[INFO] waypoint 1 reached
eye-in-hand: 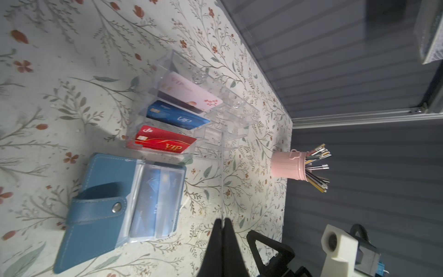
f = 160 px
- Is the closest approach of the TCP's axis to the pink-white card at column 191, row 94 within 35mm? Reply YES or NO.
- NO.
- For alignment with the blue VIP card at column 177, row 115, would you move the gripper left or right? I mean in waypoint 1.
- Left.
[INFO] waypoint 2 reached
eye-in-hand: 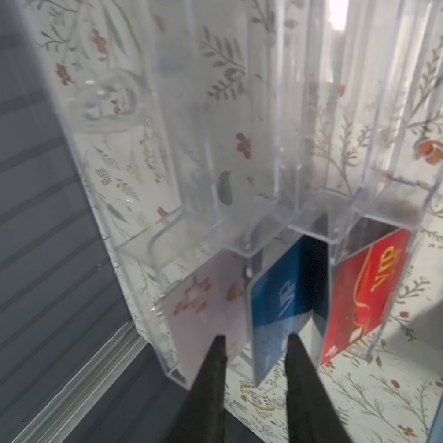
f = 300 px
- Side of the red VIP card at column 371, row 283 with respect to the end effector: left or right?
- Right.
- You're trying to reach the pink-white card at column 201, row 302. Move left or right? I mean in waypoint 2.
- Left.
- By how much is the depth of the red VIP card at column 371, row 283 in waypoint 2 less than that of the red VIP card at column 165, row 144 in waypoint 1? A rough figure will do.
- 89mm.
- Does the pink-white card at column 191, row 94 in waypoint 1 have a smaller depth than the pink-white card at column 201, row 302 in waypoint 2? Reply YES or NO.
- NO.
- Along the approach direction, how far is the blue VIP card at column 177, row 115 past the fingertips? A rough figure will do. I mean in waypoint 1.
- Roughly 144mm.
